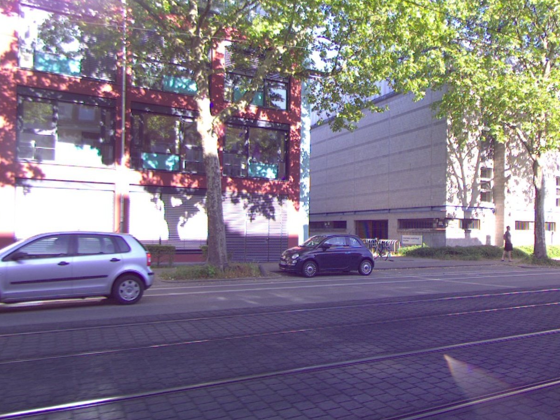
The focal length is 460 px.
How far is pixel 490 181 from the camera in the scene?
27.8 m

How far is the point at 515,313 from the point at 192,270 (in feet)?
32.7

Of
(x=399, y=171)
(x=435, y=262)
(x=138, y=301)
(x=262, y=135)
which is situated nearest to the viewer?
(x=138, y=301)

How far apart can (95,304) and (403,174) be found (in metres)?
23.6

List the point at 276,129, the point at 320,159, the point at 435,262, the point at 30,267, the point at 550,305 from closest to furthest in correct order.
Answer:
1. the point at 550,305
2. the point at 30,267
3. the point at 435,262
4. the point at 276,129
5. the point at 320,159

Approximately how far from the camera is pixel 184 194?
65.9 ft

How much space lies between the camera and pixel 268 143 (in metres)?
27.2

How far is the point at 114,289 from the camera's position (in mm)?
9547

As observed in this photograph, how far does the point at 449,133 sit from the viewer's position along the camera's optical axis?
74.7ft

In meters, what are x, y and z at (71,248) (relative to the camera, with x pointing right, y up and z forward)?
(-4.03, -0.74, 9.53)

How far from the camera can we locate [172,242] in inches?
780

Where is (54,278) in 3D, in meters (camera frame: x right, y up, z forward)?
(-4.14, -1.24, 9.03)

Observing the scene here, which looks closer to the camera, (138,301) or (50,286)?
(50,286)

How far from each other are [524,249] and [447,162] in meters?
7.02

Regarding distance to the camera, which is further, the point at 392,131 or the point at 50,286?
the point at 392,131

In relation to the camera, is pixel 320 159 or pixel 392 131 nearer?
pixel 392 131

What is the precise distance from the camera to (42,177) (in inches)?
711

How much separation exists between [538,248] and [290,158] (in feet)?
43.9

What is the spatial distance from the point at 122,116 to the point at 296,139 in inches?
301

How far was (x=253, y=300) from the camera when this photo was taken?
377 inches

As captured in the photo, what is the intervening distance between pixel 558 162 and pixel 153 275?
101 feet

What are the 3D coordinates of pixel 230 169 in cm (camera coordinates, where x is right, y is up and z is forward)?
(-231, 189, 2282)

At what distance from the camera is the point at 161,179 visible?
1963 centimetres
